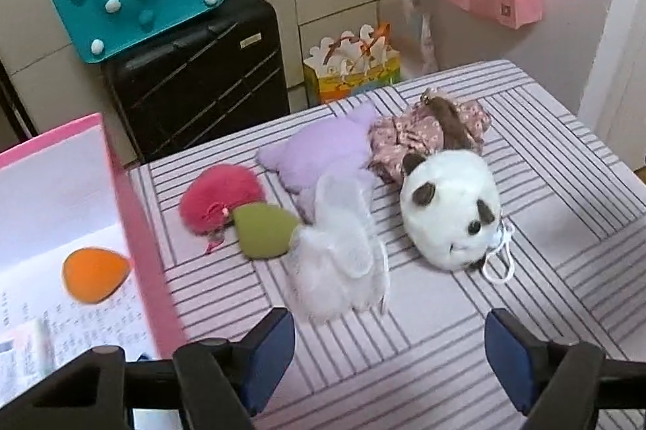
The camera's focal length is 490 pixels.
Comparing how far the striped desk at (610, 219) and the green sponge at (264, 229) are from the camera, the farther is the striped desk.
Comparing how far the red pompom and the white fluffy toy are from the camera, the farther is the red pompom.
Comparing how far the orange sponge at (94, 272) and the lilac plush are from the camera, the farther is the lilac plush.
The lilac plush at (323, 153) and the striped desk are 24.5 centimetres apart.
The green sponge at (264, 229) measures 4.7 centimetres across.
